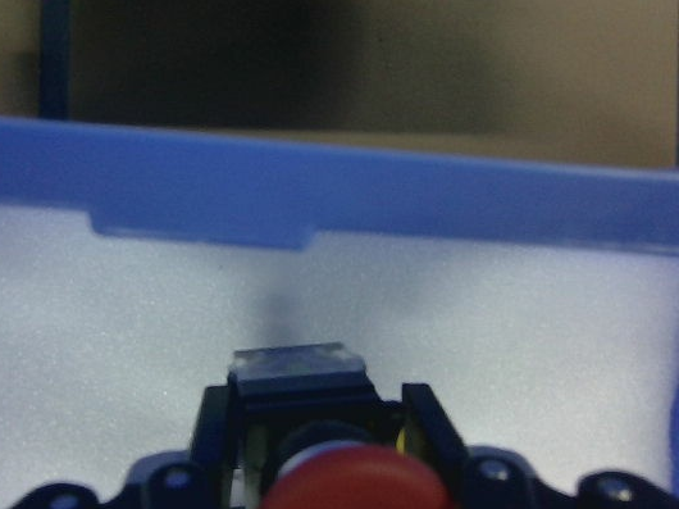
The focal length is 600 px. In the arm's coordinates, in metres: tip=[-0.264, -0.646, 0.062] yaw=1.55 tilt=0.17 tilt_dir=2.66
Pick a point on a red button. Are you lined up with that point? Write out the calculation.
Red button: at (351, 476)
Where the gripper would land: (315, 418)
Gap right in the picture ≈ 0.002 m
Gap up in the picture ≈ 0.002 m
Picture right, in the arm's axes = (cos(yaw), sin(yaw)) = (cos(1.55), sin(1.55)) = (0.021, 1.000)
Picture up, in the arm's axes = (-sin(yaw), cos(yaw)) = (-1.000, 0.021)
Move = gap right × picture right + gap up × picture up = 0.002 × (0.021, 1.000) + 0.002 × (-1.000, 0.021) = (-0.002, 0.002) m
New position = tip + move = (-0.264, -0.646) + (-0.002, 0.002) = (-0.266, -0.644) m
Distance to move = √((-0.002)² + 0.002²) = 0.003 m
Lined up (within 0.02 m)? 0.003 < 0.02, so yes
